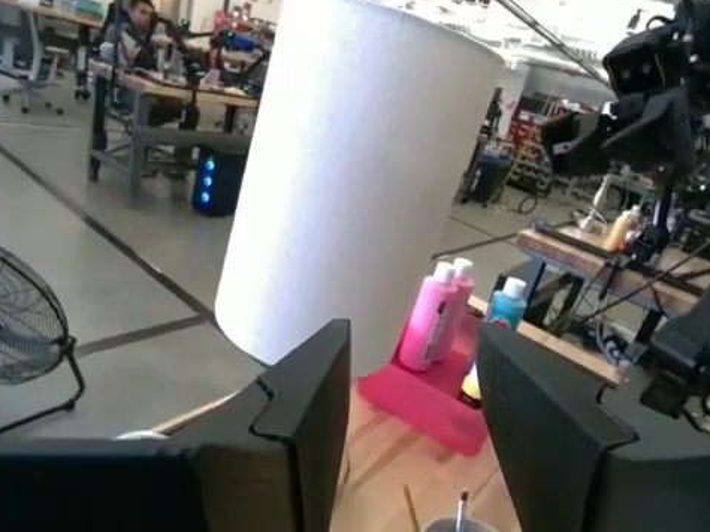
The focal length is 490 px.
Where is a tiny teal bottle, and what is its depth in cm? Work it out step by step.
Position in the image: (508, 305)
Edges: (491, 297), (526, 308)
Apparent span = √((526 − 491)² + (308 − 297)²) = 37 px
Real span ≈ 5.1 cm
Distance from the camera = focal length × real span ÷ apparent span = 490 × 5.1 ÷ 37 = 67.5 cm
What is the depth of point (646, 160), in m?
0.39
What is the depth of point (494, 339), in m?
0.09
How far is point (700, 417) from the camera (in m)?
0.73
